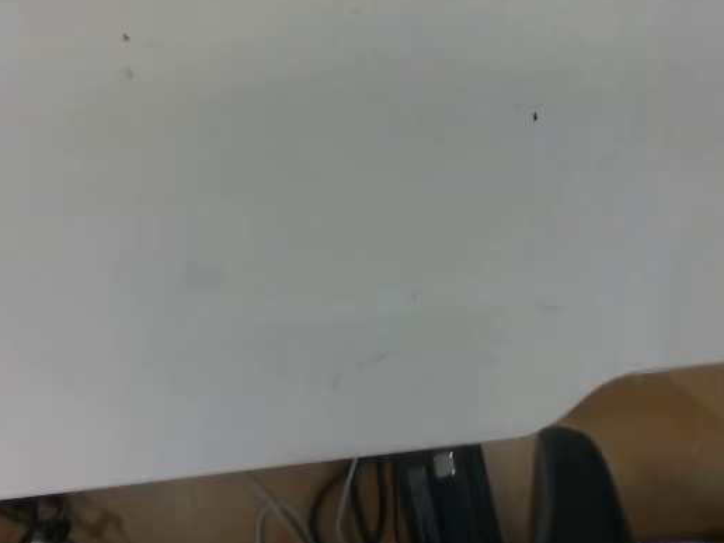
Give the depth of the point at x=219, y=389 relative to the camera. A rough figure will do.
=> 43 cm
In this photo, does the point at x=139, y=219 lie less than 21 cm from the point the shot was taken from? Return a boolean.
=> false
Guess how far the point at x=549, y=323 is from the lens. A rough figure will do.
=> 42 cm
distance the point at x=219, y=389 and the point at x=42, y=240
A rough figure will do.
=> 12 cm
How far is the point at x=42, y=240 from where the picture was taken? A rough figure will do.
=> 45 cm
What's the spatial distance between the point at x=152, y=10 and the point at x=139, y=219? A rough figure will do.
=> 11 cm
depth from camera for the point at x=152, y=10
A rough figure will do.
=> 46 cm
